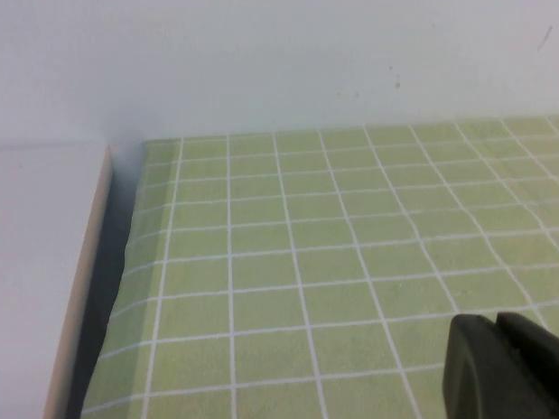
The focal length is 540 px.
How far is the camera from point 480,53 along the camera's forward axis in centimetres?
60.3

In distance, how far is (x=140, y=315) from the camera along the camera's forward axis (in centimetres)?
38.1

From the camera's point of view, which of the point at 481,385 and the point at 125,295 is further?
the point at 125,295

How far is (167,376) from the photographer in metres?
0.333

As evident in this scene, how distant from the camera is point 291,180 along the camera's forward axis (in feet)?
1.757

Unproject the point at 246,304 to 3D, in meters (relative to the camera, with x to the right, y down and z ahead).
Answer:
(-0.024, 0.068, 0.385)

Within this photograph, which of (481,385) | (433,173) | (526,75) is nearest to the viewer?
(481,385)

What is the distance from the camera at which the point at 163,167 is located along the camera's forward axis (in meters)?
0.565

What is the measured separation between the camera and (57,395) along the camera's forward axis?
338 millimetres

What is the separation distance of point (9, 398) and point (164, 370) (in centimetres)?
9.2

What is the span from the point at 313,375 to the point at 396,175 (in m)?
0.264

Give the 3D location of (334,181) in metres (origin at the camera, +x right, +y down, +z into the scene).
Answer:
(0.054, -0.028, 0.532)

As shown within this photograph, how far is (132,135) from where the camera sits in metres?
0.612

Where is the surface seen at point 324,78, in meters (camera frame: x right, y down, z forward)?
(0.049, -0.144, 0.599)

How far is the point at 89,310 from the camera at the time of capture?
463 millimetres

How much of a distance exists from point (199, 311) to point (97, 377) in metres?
0.078

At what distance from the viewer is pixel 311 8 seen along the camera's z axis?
0.556 meters

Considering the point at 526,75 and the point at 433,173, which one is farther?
the point at 526,75

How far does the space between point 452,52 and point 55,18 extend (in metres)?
0.410

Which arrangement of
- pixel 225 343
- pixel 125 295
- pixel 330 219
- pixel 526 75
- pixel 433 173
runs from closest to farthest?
pixel 225 343, pixel 125 295, pixel 330 219, pixel 433 173, pixel 526 75

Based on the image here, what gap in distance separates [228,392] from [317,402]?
5.3cm

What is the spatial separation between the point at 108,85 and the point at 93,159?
0.080 meters

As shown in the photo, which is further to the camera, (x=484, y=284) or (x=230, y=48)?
(x=230, y=48)
